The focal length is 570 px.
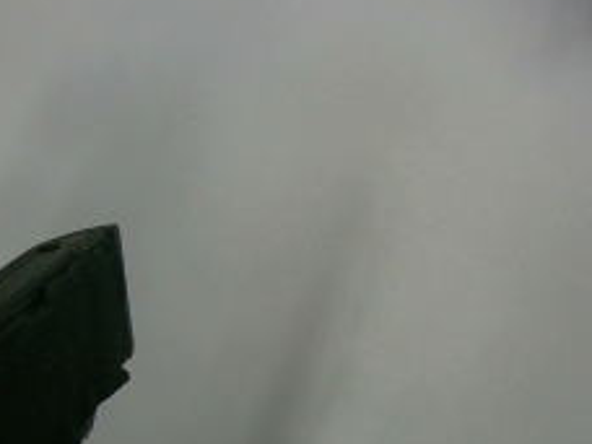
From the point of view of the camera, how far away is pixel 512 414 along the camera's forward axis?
206mm

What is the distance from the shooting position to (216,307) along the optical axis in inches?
8.32

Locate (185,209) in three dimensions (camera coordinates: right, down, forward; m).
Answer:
(-0.041, -0.005, 0.221)

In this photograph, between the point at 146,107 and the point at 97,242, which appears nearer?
the point at 97,242

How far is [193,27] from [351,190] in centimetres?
9.6

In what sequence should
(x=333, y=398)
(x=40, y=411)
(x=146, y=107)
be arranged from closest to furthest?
(x=40, y=411)
(x=333, y=398)
(x=146, y=107)

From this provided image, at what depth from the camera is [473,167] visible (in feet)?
0.764

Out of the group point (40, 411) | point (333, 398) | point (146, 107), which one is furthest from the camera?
point (146, 107)

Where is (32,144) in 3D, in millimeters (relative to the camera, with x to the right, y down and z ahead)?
(-99, -29, 224)

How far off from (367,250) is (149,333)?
0.086 m

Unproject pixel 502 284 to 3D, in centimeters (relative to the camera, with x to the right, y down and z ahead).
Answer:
(8.3, 2.5, 22.0)

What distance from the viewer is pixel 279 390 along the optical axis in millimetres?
204

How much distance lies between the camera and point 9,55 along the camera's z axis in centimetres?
23.3

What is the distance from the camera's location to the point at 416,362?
0.687ft

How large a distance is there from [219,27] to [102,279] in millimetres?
184

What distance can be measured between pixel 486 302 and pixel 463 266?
1.7 centimetres

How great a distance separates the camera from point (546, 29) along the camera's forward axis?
0.255 meters

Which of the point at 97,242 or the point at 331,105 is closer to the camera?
the point at 97,242

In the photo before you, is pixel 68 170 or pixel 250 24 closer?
pixel 68 170

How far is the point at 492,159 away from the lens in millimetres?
234

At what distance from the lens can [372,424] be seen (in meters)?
0.203

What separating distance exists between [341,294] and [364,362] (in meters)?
0.027

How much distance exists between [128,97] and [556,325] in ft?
0.636
